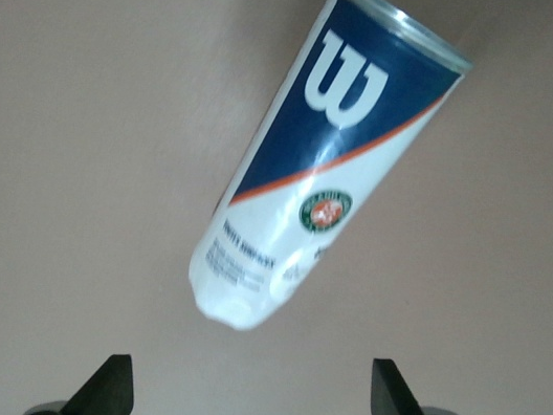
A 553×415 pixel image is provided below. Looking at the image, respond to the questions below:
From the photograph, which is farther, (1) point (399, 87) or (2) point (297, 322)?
(2) point (297, 322)

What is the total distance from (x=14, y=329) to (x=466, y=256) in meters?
0.440

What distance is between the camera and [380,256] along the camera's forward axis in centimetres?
31.4

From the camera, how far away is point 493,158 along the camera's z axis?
10.36 inches

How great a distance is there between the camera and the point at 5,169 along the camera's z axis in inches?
12.10

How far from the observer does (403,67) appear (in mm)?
172

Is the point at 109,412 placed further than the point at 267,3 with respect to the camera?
No

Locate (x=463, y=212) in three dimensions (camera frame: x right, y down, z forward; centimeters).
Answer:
(13.3, 0.3, 28.6)

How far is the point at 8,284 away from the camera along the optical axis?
0.377 metres

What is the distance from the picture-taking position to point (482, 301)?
32.8cm

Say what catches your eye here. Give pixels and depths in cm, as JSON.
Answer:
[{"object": "brown counter", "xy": [66, 160], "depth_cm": 29.8}, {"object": "ball can", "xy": [323, 166], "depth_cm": 20.1}]

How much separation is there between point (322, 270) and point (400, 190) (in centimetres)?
9.3

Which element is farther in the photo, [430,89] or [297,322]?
[297,322]

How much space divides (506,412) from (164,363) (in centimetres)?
35.8

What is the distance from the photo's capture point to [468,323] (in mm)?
343

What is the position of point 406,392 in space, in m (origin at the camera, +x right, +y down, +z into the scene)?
(0.040, 0.057, 0.121)

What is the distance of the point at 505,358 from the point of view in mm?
361

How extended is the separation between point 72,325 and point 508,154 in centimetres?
40.9
